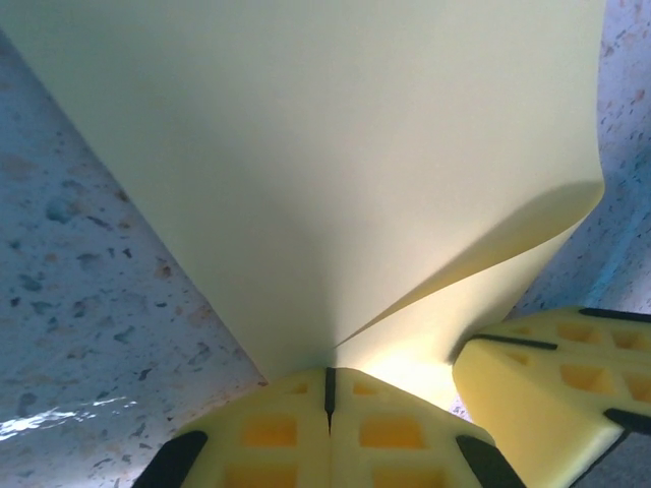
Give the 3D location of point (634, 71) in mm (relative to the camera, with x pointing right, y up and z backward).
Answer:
(74, 41, -94)

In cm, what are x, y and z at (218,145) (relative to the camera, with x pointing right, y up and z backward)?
(-1.6, 1.4, -5.8)

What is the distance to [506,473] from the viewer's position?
0.178 ft

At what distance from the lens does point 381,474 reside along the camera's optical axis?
2.30 inches

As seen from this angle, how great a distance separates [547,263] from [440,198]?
2.22 inches

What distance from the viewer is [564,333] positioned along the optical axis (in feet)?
0.367

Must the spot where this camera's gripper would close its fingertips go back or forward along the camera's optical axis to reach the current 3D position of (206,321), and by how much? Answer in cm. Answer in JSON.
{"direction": "back", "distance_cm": 2.2}

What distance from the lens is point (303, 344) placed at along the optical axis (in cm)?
8.5

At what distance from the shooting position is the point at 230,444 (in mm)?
61

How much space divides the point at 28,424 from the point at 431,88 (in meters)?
0.089

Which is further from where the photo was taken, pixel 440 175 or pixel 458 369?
pixel 458 369

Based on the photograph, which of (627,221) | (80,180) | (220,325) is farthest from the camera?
(627,221)

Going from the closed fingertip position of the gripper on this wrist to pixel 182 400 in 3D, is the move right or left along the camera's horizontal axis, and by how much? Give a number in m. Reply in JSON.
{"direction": "left", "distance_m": 0.029}

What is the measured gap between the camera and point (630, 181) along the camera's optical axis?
0.118 metres

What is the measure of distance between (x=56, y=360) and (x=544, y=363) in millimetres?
104

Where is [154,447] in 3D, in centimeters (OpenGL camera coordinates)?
(-3.5, -4.1, -7.9)

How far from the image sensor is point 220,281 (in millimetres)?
69

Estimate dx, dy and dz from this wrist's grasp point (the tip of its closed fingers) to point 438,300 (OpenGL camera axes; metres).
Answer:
(0.027, 0.020, -0.007)

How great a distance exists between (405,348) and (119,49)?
0.089m

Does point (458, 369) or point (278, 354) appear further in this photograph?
point (458, 369)

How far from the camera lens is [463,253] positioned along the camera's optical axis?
0.316 ft

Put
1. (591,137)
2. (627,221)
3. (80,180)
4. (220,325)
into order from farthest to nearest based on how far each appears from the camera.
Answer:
(627,221), (591,137), (220,325), (80,180)

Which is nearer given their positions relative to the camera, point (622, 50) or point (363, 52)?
point (363, 52)

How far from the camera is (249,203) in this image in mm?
64

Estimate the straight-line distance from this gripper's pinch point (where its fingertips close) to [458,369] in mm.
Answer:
42

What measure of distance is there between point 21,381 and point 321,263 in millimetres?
52

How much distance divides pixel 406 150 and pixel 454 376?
0.073 m
